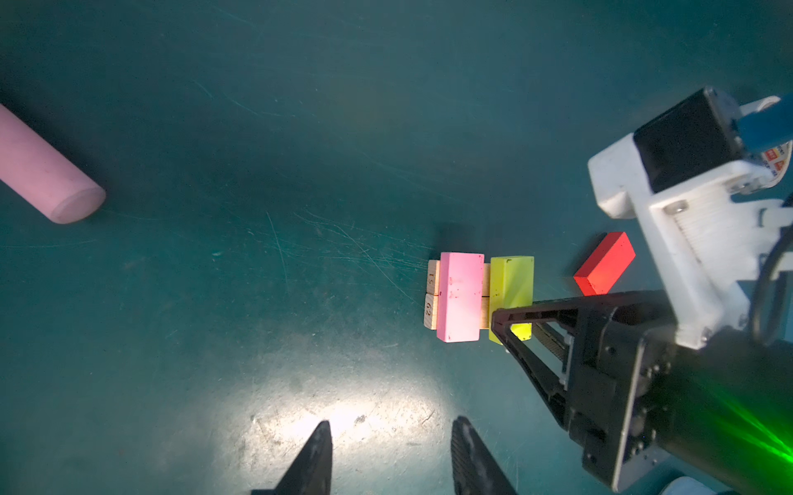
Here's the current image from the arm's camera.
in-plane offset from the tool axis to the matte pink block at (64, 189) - left by 15.4 cm / up by 6.0 cm
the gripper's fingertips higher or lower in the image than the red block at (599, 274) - lower
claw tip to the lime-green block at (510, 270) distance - 14.0 cm
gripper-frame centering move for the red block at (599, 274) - right by 19.6 cm / down by 3.4 cm
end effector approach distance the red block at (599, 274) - 16.5 cm
